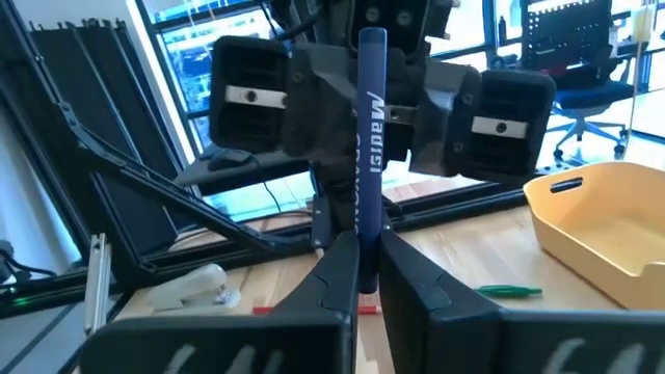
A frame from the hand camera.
Figure out whether the red pencil or the blue crayon is nearer the camera. The blue crayon sits closer.
